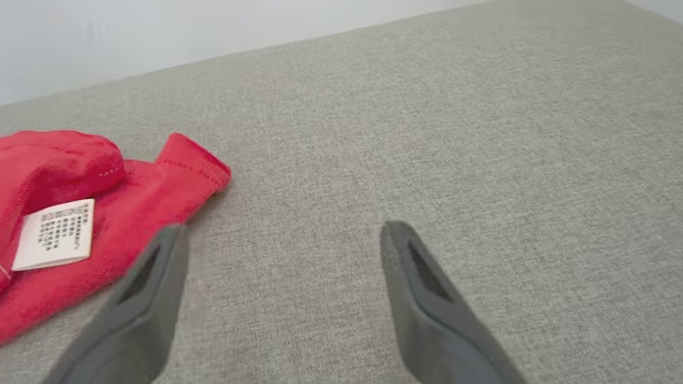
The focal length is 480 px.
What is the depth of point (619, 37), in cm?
31.5
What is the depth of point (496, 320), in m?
0.16
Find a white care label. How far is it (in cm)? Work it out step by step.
Location: (53, 243)
Opposite edges: (20, 239), (91, 229)
Size in the image = sqrt((91 - 20)^2 + (239 - 229)^2) = 72 px
Real size ≈ 3.0 cm
Distance = focal length * real size / size in the image = 480 * 3.0 / 72 = 20.0 cm
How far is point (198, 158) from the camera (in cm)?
22.0
